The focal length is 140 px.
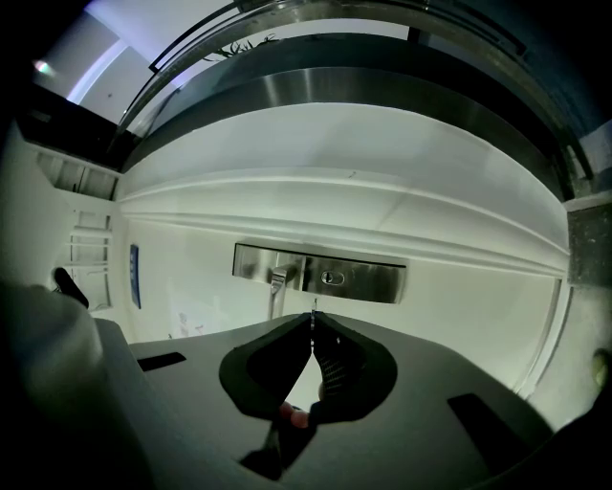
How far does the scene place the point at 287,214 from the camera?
0.730ft

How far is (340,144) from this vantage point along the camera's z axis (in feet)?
0.695

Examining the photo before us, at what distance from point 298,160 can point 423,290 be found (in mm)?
309

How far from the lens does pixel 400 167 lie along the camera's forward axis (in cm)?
19.2

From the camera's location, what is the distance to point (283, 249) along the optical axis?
10.13 inches

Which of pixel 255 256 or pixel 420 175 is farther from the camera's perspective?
pixel 255 256

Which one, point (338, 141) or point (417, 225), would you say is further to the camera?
point (338, 141)

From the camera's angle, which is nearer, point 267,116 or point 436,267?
point 436,267

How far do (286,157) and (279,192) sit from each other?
0.069m

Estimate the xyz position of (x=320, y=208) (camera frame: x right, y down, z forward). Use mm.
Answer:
(19, -52, 208)

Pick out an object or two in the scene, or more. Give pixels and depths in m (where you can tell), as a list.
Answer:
- keyhole (331, 278): 0.235 m
- key (314, 309)

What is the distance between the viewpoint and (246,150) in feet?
0.806

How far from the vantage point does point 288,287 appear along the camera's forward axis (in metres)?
0.248

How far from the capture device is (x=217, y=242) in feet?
0.970

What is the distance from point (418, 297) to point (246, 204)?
13.47 inches

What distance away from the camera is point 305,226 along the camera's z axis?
0.220 metres

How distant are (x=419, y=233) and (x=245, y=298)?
33.7 centimetres

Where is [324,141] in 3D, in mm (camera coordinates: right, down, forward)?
(29, -176, 217)
